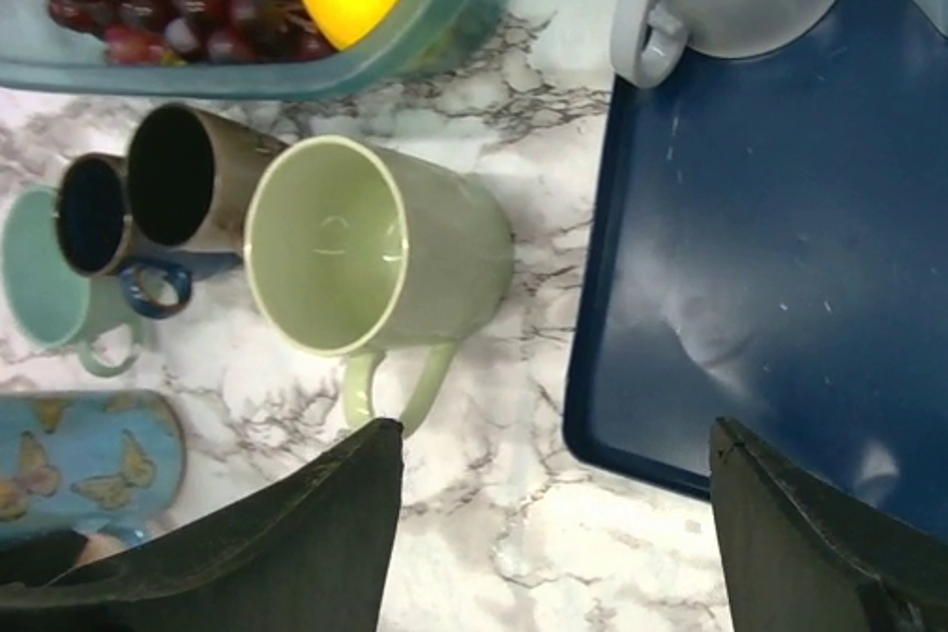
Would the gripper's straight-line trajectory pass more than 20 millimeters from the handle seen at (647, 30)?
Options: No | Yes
Yes
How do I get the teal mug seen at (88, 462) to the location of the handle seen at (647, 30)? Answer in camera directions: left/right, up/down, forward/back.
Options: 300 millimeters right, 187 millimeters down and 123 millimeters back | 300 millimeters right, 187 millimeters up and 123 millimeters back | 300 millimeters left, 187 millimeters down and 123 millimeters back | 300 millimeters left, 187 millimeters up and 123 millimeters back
300 millimeters right, 187 millimeters up and 123 millimeters back
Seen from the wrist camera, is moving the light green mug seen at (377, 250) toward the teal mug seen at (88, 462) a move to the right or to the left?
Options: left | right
left
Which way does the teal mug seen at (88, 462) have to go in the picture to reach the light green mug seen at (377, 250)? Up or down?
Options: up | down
up
